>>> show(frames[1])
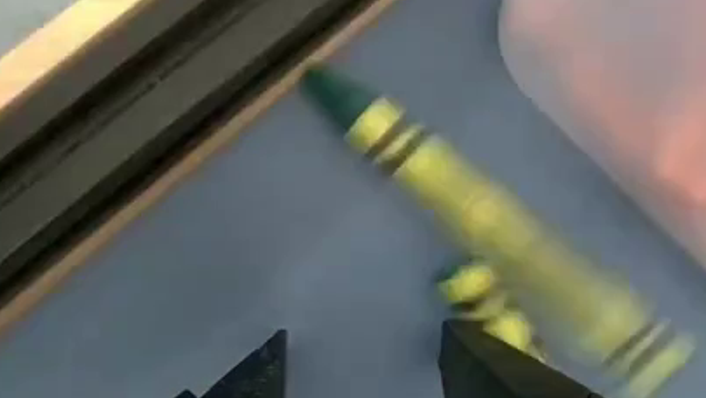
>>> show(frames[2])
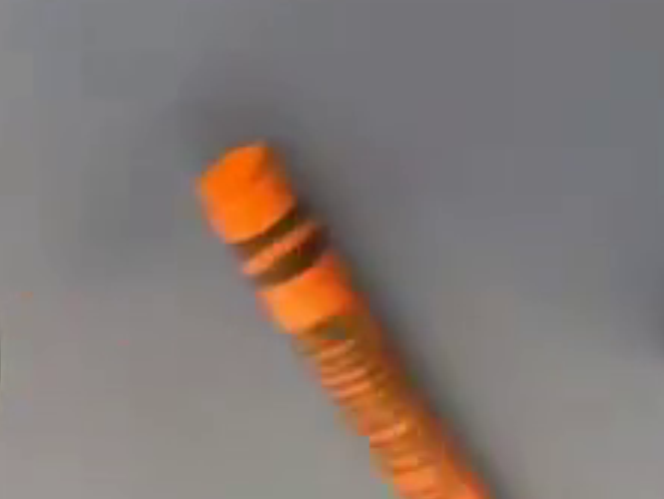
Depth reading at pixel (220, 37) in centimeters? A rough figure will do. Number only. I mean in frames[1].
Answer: 10
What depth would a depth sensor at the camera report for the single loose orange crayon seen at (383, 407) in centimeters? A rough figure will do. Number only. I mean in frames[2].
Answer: 12
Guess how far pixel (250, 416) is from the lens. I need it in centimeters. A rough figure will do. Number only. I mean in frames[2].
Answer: 13
